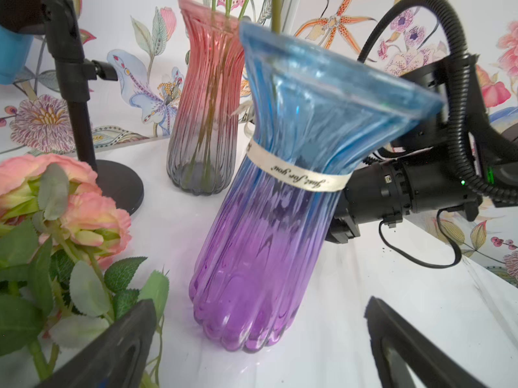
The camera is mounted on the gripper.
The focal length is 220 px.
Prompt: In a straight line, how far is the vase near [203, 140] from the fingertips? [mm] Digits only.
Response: 238

